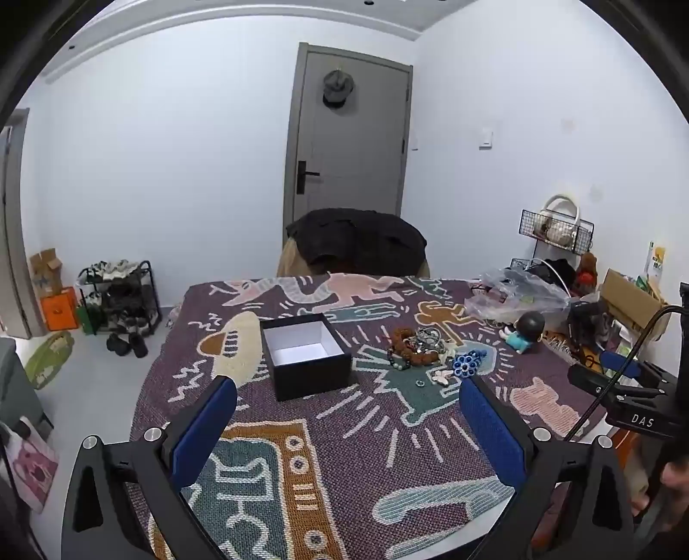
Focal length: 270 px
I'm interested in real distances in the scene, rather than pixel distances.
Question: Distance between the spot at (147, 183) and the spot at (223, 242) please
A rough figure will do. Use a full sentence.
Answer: The distance separating the spot at (147, 183) and the spot at (223, 242) is roughly 73 centimetres.

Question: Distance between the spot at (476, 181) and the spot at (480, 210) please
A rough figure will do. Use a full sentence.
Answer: The distance separating the spot at (476, 181) and the spot at (480, 210) is roughly 16 centimetres.

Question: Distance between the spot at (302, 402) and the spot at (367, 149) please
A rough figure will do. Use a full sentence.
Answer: The distance separating the spot at (302, 402) and the spot at (367, 149) is roughly 182 centimetres.

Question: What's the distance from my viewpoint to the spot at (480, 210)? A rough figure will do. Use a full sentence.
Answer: The spot at (480, 210) lies at roughly 116 centimetres from the camera.

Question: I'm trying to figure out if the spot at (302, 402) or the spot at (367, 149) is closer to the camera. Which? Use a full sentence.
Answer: Depth-wise, of the spot at (302, 402) and the spot at (367, 149), the nearer is the spot at (302, 402).

